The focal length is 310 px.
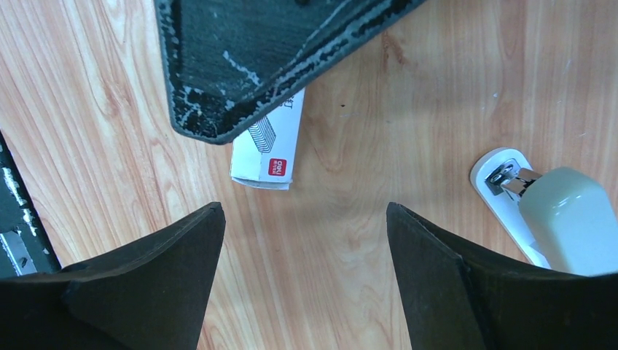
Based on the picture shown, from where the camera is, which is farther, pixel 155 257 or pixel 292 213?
pixel 292 213

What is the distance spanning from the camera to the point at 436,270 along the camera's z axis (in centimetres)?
9.1

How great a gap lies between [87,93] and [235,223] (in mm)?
100

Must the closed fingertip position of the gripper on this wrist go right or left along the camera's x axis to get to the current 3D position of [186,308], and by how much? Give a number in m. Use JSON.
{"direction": "left", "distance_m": 0.034}

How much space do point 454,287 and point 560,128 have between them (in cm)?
15.1

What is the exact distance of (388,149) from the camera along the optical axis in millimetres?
172

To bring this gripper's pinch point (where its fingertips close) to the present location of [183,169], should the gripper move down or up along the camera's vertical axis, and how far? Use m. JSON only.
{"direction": "up", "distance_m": 0.020}

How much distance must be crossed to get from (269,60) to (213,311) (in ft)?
0.61

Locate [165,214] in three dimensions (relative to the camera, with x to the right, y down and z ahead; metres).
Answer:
(-0.079, 0.023, 0.175)

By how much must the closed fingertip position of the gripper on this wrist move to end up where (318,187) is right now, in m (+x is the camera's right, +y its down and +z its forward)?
(0.013, -0.010, 0.027)

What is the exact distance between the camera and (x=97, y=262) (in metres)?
0.08

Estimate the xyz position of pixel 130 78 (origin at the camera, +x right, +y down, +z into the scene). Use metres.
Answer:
(-0.087, -0.047, 0.154)

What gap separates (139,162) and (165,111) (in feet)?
0.10

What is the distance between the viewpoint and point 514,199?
0.522 feet

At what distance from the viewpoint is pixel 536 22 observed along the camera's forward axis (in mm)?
158

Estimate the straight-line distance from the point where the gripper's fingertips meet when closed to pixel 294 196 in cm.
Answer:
2.8

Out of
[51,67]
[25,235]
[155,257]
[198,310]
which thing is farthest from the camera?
[25,235]

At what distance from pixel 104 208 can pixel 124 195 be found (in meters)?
0.01

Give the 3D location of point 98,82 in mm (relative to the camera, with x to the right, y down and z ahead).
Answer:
(-103, -45, 154)

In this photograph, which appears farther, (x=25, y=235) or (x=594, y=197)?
(x=25, y=235)

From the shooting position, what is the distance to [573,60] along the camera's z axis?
16.4 centimetres

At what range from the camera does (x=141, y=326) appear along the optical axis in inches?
3.03

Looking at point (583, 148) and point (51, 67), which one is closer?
point (51, 67)

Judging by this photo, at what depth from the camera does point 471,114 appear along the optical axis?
16.9cm

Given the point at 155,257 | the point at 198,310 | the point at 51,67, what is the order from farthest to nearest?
the point at 51,67, the point at 198,310, the point at 155,257

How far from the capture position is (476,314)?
70mm
